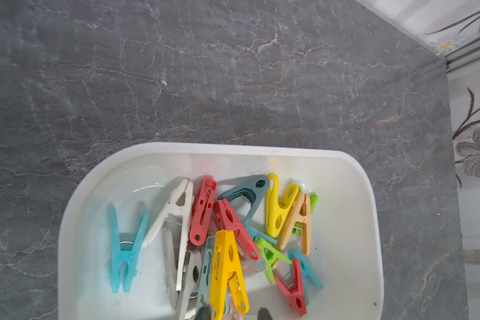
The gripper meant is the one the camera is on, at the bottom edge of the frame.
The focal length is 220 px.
**Gripper pointing at the storage box at (253, 151) with under 30 millimetres of offset from its axis? (Y/N)**
N

**How far must the jaws travel forward to reach the level of the storage box at (253, 151)?**
around 86 millimetres

